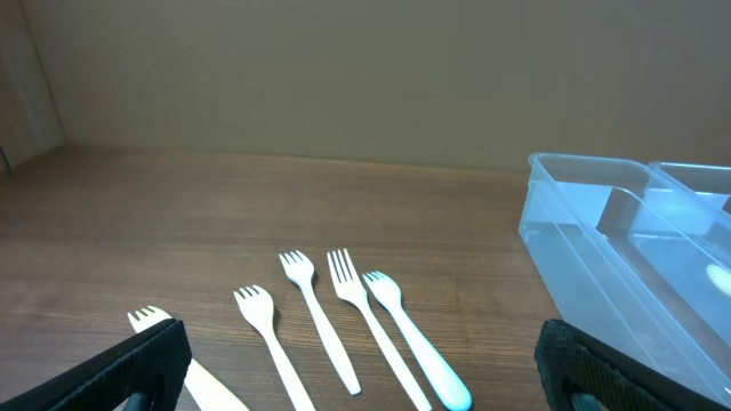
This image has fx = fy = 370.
Please report the left/right offset of the white fork located at (348,287) from the gripper. Use mm. Number only. Positive means left.

16

Is the gripper going to be short of the white fork located at (348,287) even after moving 90 millimetres in the direction it points?

Yes

